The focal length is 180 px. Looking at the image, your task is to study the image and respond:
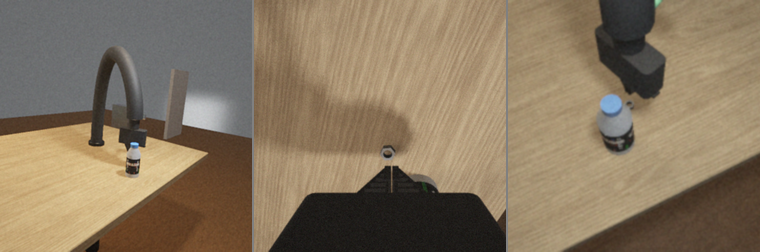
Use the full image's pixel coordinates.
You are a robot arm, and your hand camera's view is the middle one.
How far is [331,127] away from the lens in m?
0.213

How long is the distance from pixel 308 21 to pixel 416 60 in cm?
11.4

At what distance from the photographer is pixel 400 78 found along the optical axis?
18.8 centimetres

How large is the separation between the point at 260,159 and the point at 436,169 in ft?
0.747

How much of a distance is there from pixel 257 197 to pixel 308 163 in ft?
0.323

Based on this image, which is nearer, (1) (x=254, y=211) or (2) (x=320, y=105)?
(2) (x=320, y=105)

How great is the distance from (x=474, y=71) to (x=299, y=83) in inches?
7.45

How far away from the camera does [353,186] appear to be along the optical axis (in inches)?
9.40

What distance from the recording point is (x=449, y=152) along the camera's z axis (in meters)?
0.212

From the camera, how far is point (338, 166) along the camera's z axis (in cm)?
23.0

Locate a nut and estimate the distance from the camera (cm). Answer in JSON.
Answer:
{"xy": [387, 156], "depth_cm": 21.6}

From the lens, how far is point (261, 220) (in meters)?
0.271

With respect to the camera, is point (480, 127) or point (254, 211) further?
point (254, 211)

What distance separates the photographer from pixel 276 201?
25.7 centimetres

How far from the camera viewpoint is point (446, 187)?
0.752 ft

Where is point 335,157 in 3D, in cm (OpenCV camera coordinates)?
(-5.6, 3.9, 22.6)

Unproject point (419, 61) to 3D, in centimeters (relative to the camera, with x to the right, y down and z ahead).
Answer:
(4.1, -6.7, 18.1)
